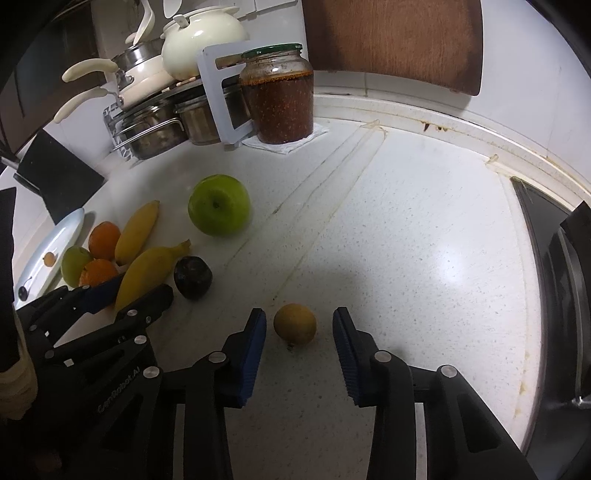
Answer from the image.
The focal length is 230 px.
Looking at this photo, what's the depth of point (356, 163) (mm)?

241

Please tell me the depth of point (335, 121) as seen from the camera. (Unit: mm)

343

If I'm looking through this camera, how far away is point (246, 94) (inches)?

9.6

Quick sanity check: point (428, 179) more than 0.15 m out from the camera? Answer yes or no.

Yes.

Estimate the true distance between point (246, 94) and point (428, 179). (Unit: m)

0.252

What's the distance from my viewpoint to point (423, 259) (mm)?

149

